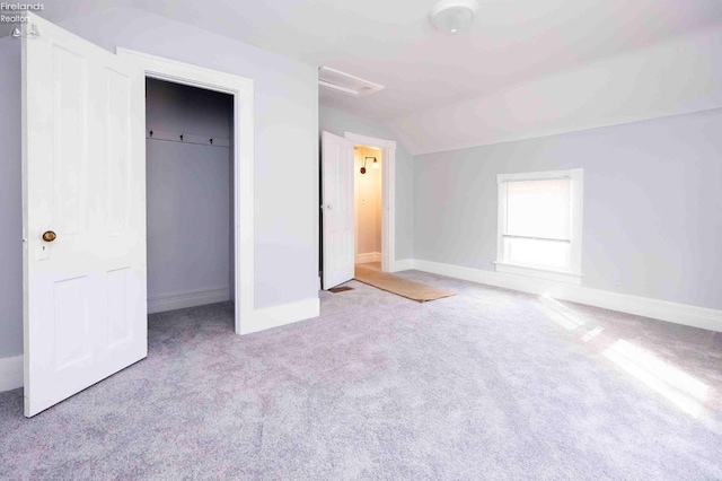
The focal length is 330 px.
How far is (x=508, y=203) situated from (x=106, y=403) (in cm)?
454

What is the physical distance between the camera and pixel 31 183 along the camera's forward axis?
166 cm

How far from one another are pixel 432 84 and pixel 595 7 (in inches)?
63.0

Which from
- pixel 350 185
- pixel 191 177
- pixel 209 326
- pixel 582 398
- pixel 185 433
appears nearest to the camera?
pixel 185 433

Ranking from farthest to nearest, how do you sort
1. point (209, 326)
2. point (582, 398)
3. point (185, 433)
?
1. point (209, 326)
2. point (582, 398)
3. point (185, 433)

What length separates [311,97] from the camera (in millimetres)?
3135

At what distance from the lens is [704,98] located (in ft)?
9.46

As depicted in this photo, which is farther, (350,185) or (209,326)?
(350,185)

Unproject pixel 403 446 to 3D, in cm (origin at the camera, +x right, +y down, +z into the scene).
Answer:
(19, 92, 149)

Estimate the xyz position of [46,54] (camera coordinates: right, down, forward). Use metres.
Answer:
(-1.60, -0.95, 1.70)

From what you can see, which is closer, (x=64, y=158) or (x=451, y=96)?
(x=64, y=158)

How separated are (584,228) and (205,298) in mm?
4301

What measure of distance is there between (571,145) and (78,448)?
4.77m

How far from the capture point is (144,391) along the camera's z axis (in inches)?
76.1

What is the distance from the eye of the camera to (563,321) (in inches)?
125

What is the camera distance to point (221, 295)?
3.82 meters

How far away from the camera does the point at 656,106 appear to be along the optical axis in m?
3.13

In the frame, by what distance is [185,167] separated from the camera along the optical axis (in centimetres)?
351

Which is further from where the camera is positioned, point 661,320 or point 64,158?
point 661,320

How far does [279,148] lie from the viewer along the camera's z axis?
2926 millimetres

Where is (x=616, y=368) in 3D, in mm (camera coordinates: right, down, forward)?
(1708, 856, 2230)

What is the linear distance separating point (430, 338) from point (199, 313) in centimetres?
229

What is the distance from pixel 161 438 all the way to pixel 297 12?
2.65 m
